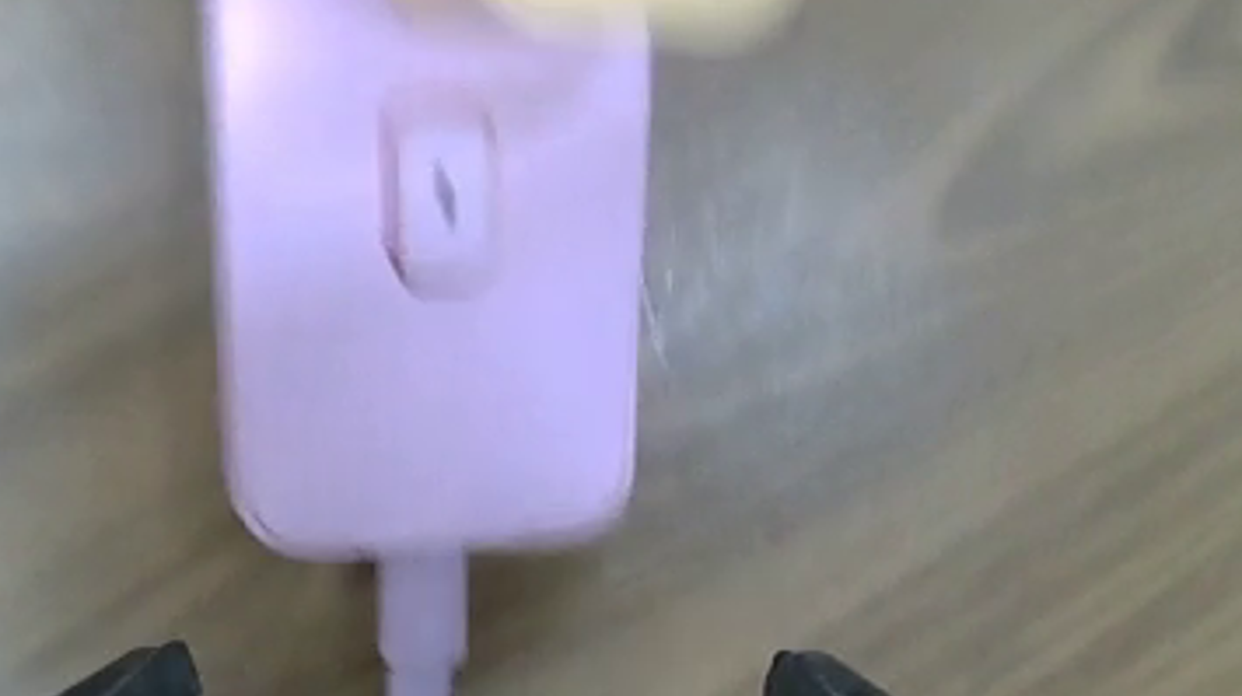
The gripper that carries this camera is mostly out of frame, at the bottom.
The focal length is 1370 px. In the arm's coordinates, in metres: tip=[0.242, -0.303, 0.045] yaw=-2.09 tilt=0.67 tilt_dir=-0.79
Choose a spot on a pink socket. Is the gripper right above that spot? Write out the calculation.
Pink socket: pixel (439, 368)
Where the gripper would land: (451, 615)
Offset right in the picture ~ -0.003 m
Offset up in the picture ~ 0.034 m
Picture right, in the arm's axes = (cos(yaw), sin(yaw)) = (cos(-2.09), sin(-2.09)) = (-0.496, -0.868)
Picture up, in the arm's axes = (-sin(yaw), cos(yaw)) = (0.868, -0.496)
Move = offset right * picture right + offset up * picture up = -0.003 * (-0.496, -0.868) + 0.034 * (0.868, -0.496) = (0.031, -0.014) m
Goal = tip + move = (0.242, -0.303) + (0.031, -0.014) = (0.273, -0.317) m
Distance to move = sqrt(0.031**2 + (-0.014)**2) = 0.034 m
Lined up (within 0.02 m)? 0.034 >= 0.02, so no
